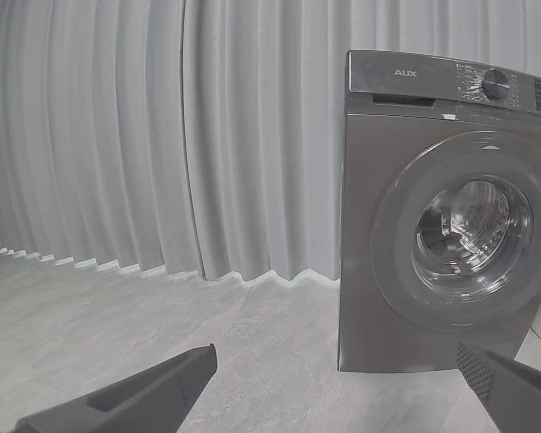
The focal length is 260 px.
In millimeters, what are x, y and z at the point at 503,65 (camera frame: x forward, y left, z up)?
(680, -918, 645)

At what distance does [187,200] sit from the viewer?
114.7 centimetres

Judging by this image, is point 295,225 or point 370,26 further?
point 295,225

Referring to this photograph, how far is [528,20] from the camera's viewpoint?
561mm

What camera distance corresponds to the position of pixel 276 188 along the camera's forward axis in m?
1.074

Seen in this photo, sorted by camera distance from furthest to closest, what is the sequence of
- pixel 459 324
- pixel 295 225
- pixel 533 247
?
1. pixel 295 225
2. pixel 459 324
3. pixel 533 247

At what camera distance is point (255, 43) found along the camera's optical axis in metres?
0.931

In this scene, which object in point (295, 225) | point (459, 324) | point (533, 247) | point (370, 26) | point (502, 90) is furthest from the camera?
point (295, 225)

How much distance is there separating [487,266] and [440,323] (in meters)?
0.203

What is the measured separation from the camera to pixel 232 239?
3.972 feet

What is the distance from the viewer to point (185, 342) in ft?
2.931

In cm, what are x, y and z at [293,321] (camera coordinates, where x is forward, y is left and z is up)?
(94.9, -7.7, -40.4)

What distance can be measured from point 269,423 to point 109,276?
121.8 cm

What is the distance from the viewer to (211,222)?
1190mm

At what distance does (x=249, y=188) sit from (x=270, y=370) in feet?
2.326

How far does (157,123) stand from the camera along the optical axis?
1.088m

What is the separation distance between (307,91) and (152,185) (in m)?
0.793

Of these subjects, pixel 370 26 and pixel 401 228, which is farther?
pixel 370 26

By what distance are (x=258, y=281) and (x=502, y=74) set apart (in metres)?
1.198

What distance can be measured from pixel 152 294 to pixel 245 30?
4.001ft

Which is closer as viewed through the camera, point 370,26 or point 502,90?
point 502,90

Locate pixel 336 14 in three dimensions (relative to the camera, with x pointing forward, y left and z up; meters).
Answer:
(0.782, -0.205, 0.750)

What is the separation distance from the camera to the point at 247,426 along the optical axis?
567mm
